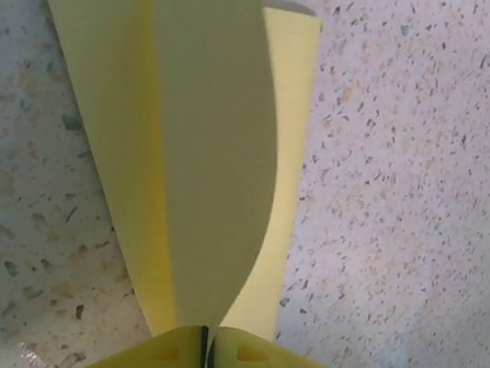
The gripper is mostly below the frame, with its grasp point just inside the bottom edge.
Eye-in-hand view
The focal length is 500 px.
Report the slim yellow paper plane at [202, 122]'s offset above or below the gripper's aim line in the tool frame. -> 1.6 in up
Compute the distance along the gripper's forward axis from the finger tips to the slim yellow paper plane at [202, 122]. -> 0.7 in
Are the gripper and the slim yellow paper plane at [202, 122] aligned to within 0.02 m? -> no
